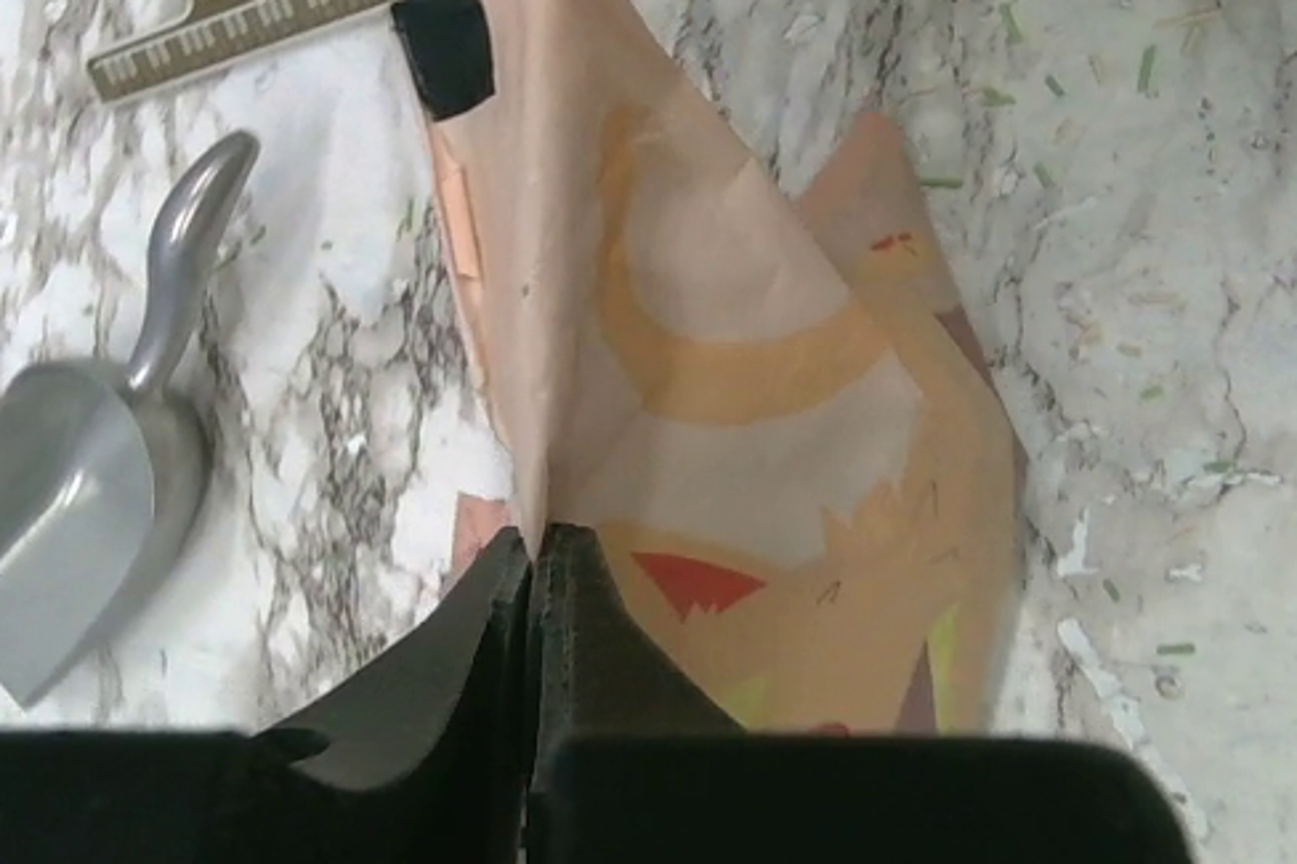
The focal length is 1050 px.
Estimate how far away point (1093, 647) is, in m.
0.269
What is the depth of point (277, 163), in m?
0.354
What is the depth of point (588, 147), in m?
0.140
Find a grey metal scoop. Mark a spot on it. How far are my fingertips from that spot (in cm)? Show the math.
Where the fingertips would meet: pixel (538, 553), depth: about 14.9 cm
Grey metal scoop: pixel (91, 477), depth: about 40.0 cm
Forward = object depth - fingertip depth = 40.0 - 14.9 = 25.1 cm
Right of the fingertips: about -18.5 cm
Down from the fingertips: about 0.2 cm
Distance = sqrt(forward^2 + right^2 + down^2) = sqrt(25.1^2 + (-18.5)^2 + 0.2^2) = 31.2 cm
